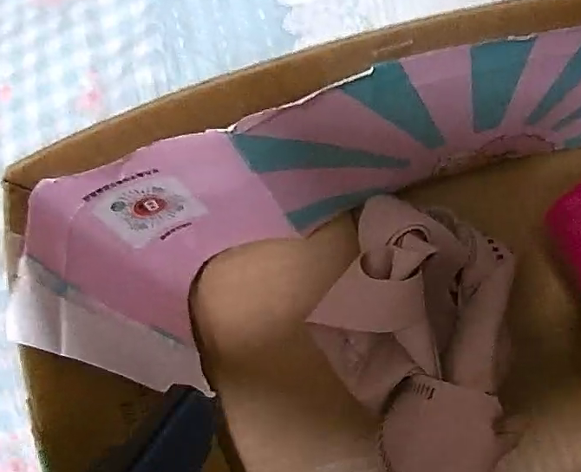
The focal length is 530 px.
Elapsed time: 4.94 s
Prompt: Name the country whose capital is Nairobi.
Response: Nairobi is the capital of Kenya.

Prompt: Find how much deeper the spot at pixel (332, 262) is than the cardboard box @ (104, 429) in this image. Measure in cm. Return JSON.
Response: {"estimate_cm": 5.6}

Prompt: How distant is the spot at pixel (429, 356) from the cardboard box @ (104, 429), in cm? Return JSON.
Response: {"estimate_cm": 9.6}

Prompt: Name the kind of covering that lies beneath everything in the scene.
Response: A light patterned cloth

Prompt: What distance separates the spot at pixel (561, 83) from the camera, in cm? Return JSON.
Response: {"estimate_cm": 13.7}

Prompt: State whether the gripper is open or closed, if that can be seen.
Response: It can't be told for sure, since only one dark part that may be a gripper finger is in view.

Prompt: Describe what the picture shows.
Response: A crumpled dusty-pink piece of fabric lies in an open container partly lined with torn pink and teal printed paper, with a dark object at the bottom edge and a bright pink one at the right.

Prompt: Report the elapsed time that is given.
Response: 4.94 s

